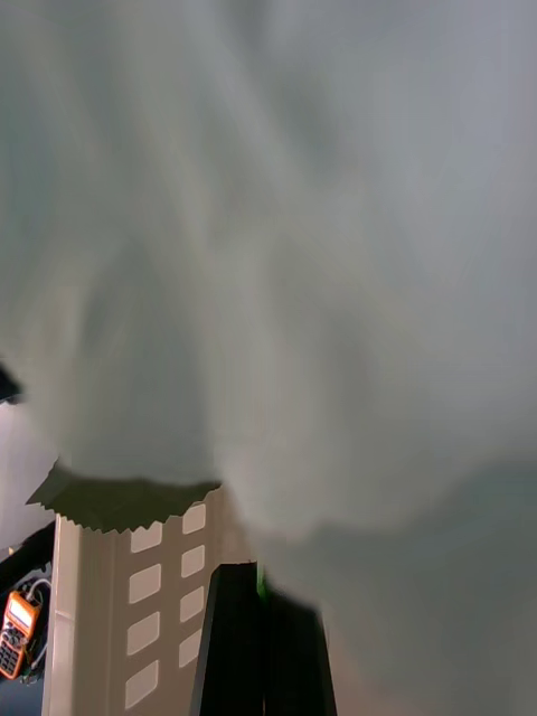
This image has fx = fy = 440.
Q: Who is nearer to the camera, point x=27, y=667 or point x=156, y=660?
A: The nearer one is point x=156, y=660.
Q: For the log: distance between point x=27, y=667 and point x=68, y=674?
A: I'd say 143.5 centimeters.
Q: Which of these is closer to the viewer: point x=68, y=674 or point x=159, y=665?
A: Point x=68, y=674 is nearer the lens.
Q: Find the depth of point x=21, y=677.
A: Somewhere near 122.4 centimeters.
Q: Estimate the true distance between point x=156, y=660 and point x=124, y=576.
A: It's about 5.7 centimeters.
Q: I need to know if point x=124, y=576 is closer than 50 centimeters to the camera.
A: Yes.
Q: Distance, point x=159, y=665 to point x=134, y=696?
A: roughly 1.9 centimeters
